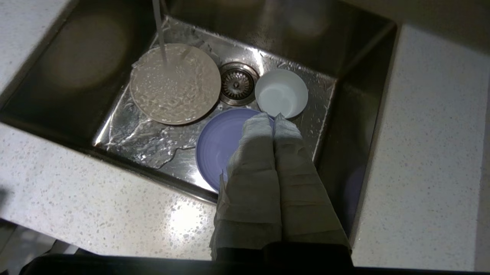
Judging by the photo, is the cream plate at <175, 83> more to the left or more to the right than the white bowl at <281, 93>? Answer: left
Is the cream plate at <175, 83> skinnier than 20 inches? Yes or no? Answer: Yes.
For moving the cream plate at <175, 83> to the lavender plate at <220, 139>, state the direction in the image: up or down. Answer: down
camera frame: the location of the lavender plate at <220, 139> relative to the white bowl at <281, 93>, as left/right, up/down, forward/back distances? [inches] No need to be exact. Answer: 6 to the left, 4 down, 2 back
